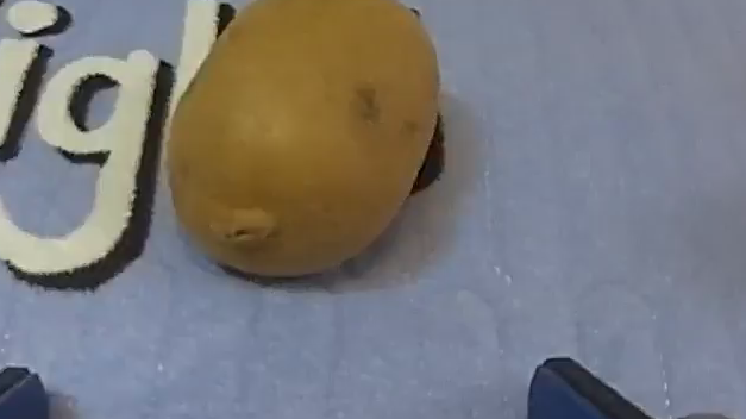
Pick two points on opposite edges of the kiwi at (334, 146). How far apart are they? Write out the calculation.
Real size ≈ 4.6 cm
Endpoints: (200, 65), (409, 192)
Apparent size = √((409 − 200)² + (192 − 65)²) = 245 px
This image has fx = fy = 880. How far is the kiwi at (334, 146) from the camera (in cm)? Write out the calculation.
Depth = focal length × real size / apparent size = 880 × 4.6 / 245 = 16.5 cm
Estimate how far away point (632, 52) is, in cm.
23.6
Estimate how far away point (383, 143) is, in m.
0.16
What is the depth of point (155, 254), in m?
0.18
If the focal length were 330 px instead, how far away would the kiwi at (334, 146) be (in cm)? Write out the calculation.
Depth = focal length × real size / apparent size = 330 × 4.6 / 245 = 6.2 cm
